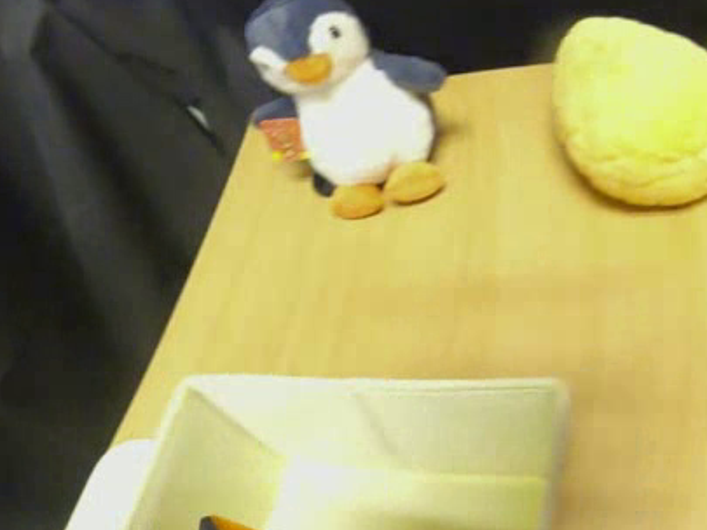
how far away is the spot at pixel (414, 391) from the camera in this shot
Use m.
~0.249 meters
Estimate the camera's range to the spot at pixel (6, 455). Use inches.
~25.8 inches
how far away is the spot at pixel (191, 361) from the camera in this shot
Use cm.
~55.3 centimeters
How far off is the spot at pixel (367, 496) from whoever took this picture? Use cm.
~35.0 centimeters
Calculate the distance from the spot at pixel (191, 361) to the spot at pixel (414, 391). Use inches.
~14.3 inches
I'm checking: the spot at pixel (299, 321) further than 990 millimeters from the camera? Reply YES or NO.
NO
